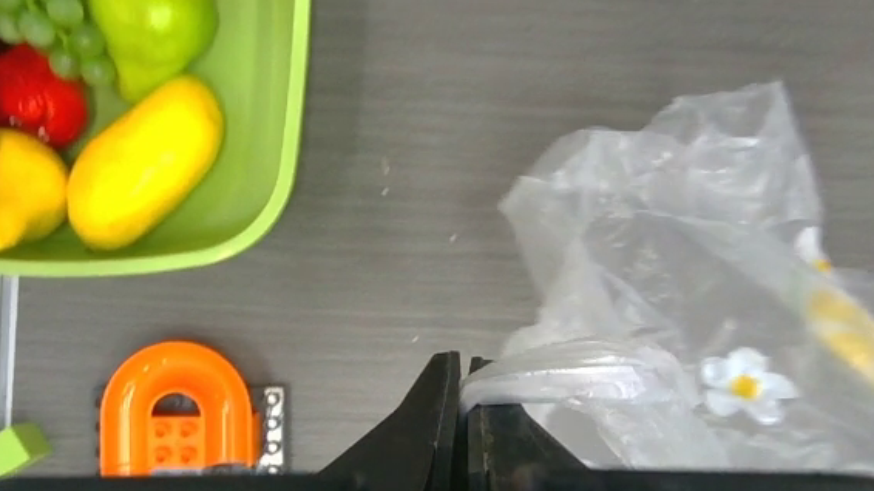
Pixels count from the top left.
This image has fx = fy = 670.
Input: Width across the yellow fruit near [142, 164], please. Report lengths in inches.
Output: 2.3
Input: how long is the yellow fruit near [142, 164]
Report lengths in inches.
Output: 4.4
